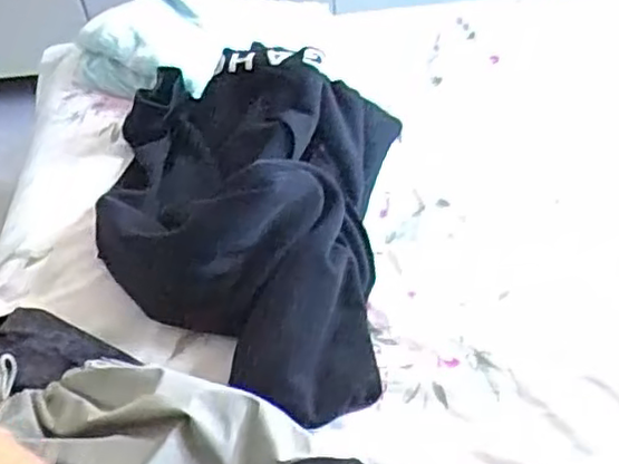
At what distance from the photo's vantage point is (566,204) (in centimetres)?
93.2

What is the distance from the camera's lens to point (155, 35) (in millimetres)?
1253

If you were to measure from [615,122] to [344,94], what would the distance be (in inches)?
16.27

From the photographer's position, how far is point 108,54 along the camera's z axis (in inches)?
45.41

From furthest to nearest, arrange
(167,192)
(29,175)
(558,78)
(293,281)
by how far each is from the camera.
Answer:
(558,78) > (29,175) > (167,192) > (293,281)

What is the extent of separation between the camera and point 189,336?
2.733 feet

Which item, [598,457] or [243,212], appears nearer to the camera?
[598,457]

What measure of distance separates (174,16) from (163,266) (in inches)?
21.48

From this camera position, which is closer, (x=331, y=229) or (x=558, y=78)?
(x=331, y=229)

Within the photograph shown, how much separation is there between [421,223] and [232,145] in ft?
0.894

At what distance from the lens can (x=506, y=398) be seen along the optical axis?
76.1cm

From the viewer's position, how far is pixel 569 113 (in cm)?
108.3

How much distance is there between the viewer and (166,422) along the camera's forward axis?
2.133 feet

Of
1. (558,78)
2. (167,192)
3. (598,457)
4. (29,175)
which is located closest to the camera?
(598,457)

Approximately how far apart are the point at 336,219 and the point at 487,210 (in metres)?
0.239

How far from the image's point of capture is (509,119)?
106.7cm

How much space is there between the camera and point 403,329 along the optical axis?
0.827 meters

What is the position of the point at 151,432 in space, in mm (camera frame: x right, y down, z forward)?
(-141, 178, 654)

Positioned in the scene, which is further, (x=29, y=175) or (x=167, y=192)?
(x=29, y=175)

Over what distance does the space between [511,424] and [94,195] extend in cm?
61.5

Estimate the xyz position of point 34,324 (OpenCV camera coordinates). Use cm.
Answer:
(-29.3, 9.8, 78.6)

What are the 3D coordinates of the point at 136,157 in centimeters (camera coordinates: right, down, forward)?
(-24.1, -10.3, 102.5)

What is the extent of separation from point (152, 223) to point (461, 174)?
0.431 metres
